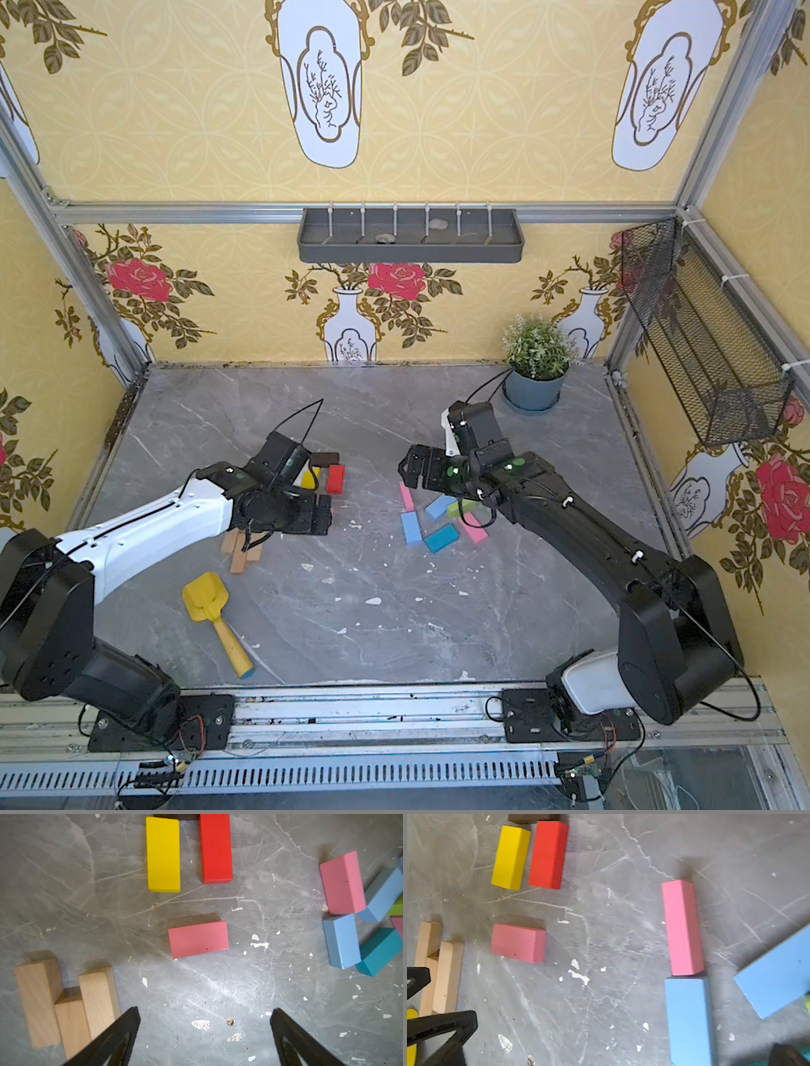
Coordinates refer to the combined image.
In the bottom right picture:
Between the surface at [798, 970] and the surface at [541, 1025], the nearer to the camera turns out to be the surface at [798, 970].
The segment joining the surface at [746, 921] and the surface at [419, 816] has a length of 0.445 m.
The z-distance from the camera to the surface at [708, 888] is 0.236 m.
